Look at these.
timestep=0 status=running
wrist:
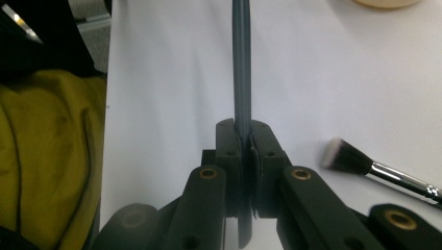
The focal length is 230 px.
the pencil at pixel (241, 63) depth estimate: 0.087 m
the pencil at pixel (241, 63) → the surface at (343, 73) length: 0.169 m
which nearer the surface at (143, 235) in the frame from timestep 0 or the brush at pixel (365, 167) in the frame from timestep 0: the surface at (143, 235) in the frame from timestep 0
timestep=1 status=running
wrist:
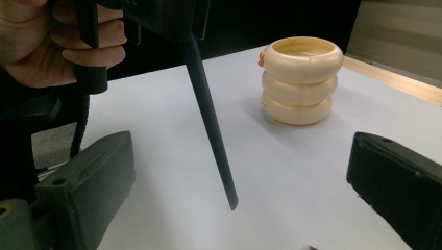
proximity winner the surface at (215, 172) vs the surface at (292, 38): the surface at (215, 172)
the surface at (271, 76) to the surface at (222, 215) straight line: 0.184 m
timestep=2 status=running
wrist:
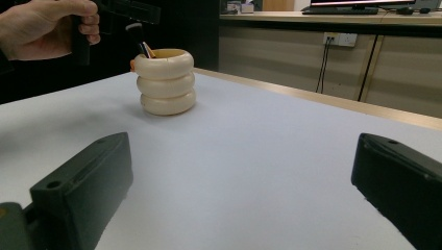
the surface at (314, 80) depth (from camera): 1.463 m
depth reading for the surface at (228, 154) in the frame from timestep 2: 0.294 m
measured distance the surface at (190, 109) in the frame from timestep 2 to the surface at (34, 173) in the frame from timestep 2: 0.243 m
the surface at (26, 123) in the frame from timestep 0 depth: 0.257 m
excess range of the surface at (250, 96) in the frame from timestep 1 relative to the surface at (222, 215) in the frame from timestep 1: 0.178 m
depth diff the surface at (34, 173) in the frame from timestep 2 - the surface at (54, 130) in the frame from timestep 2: -0.093 m
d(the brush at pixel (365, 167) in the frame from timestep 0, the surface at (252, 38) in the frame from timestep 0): 0.163 m
